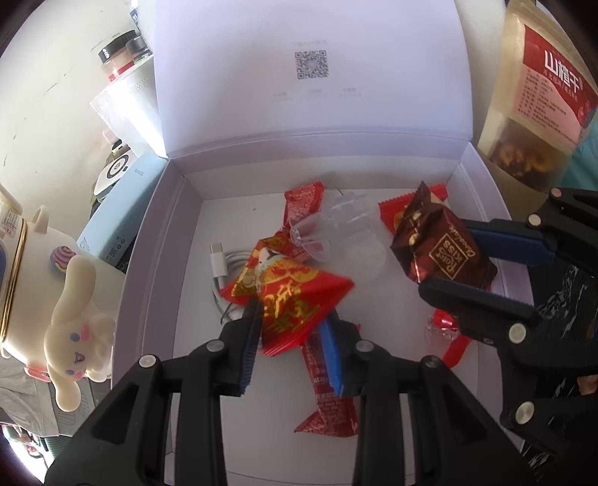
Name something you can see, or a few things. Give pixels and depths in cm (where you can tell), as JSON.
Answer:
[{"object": "white USB cable", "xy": [219, 269]}, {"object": "pale blue carton", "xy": [120, 209], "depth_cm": 17.8}, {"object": "paper roll", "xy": [131, 101], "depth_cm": 13.1}, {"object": "white mug", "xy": [75, 325]}, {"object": "white box", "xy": [150, 269], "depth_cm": 12.6}, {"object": "large snack pouch", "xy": [542, 97]}]

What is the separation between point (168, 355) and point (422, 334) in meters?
0.169

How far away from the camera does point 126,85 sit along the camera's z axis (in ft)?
0.377

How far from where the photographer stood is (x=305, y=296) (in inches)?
3.64

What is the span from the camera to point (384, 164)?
0.476 feet

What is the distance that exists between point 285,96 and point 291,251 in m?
0.095

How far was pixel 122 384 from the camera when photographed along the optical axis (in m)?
0.049

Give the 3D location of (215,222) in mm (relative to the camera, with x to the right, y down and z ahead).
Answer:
(-61, -15, 178)

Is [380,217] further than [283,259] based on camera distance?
Yes

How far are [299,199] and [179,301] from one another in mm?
115

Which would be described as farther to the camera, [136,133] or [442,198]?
[136,133]

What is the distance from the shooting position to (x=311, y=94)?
11.7cm

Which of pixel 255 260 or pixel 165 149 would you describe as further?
pixel 165 149

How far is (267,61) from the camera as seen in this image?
4.23 inches

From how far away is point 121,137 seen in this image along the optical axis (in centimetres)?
19.6

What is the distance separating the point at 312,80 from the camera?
0.112 metres

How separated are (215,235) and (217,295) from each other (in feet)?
0.164

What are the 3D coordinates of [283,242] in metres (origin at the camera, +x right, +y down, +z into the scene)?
(-0.005, 0.001, 0.138)
